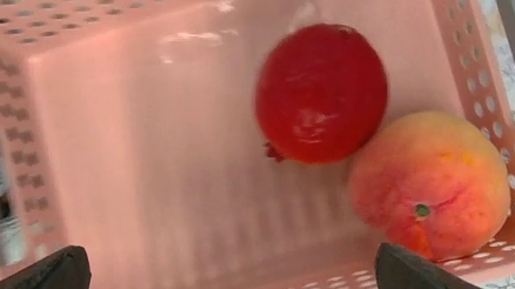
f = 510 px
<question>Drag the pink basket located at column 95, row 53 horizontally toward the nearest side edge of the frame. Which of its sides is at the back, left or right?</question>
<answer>Right</answer>
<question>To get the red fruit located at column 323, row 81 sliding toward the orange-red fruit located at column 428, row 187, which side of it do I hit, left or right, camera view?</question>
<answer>Left</answer>
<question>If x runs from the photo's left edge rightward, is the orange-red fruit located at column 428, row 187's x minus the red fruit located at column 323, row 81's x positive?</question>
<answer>Yes</answer>
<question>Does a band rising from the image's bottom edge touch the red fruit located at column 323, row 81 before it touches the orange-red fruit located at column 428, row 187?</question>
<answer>No</answer>
